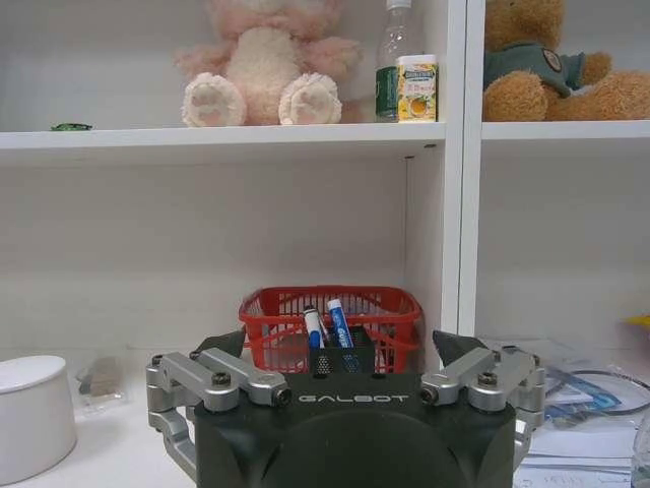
How far away from the viewer does the surface at (37, 151) sit?
1) 227.4 cm
2) 80.7 cm
3) 135.5 cm
4) 48.1 cm
4
What's the distance from my viewpoint to the surface at (606, 257)?
1) 30.5 cm
2) 66.5 cm
3) 145.1 cm
2
How far is the surface at (205, 295) located from the surface at (37, 151)?
1) 33.0 cm
2) 66.3 cm
3) 267.1 cm
4) 133.1 cm
1
Distance from the surface at (546, 21) to the surface at (588, 313)?
1) 47.1 cm
2) 84.0 cm
1
